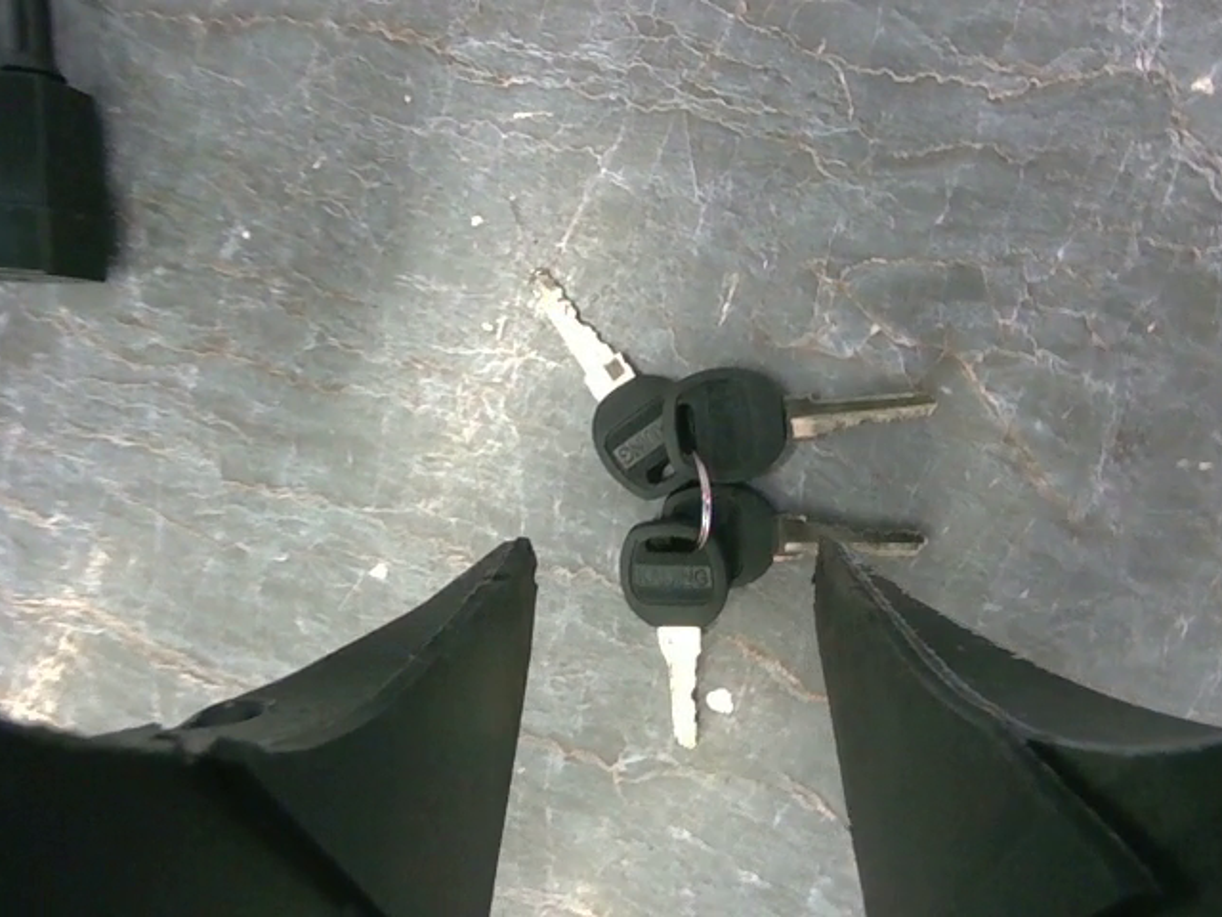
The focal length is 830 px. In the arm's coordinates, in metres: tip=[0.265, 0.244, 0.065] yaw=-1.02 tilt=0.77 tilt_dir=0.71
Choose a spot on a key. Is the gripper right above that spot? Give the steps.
Key: at (734, 421)
Where the gripper would land: (707, 508)
Gap right in the image ≈ 0.006 m
Gap up in the image ≈ 0.021 m
Image right, in the arm's axes = (cos(yaw), sin(yaw)) = (cos(-1.02), sin(-1.02)) = (0.523, -0.852)
Image up, in the arm's axes = (-sin(yaw), cos(yaw)) = (0.852, 0.523)
Move = gap right × image right + gap up × image up = 0.006 × (0.523, -0.852) + 0.021 × (0.852, 0.523) = (0.021, 0.006) m
New position = tip + move = (0.265, 0.244) + (0.021, 0.006) = (0.286, 0.250) m
Length of the move = √(0.021² + 0.006²) = 0.022 m
Lined up (within 0.02 m)? 0.022 ≥ 0.02, so no
